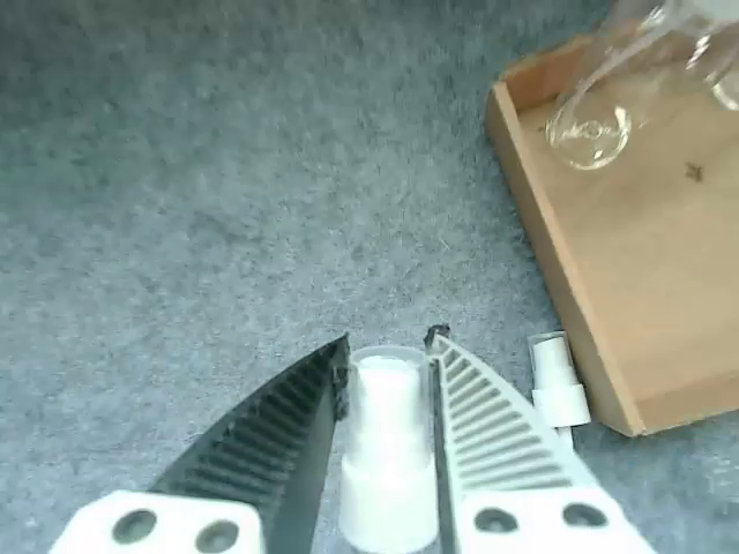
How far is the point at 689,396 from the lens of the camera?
0.746ft

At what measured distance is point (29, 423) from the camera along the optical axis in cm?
26.8

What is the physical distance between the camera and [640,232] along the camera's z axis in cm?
24.6

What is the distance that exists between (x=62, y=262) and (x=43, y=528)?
13.6 cm

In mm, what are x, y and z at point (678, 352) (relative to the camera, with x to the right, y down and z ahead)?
(143, 36, 242)

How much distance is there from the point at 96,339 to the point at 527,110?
0.24 metres

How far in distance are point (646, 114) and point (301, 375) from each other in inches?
8.58

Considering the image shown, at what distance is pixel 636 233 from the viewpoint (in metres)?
0.25

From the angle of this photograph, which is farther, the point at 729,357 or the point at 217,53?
the point at 217,53

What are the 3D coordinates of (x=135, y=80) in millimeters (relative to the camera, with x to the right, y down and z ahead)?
(-120, -100, 269)

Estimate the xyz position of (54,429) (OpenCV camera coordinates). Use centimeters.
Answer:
(-16.0, 7.9, 26.7)

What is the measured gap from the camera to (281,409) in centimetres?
10.6

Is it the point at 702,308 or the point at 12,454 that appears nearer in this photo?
the point at 702,308

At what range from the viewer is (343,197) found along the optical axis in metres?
0.26

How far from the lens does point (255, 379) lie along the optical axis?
260mm

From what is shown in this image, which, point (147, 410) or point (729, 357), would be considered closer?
point (729, 357)

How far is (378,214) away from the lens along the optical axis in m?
0.26

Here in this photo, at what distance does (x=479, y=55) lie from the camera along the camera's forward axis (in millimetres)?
255

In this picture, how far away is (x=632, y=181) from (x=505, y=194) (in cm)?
5.8

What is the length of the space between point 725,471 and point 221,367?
0.24 meters

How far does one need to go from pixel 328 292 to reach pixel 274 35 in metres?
0.13
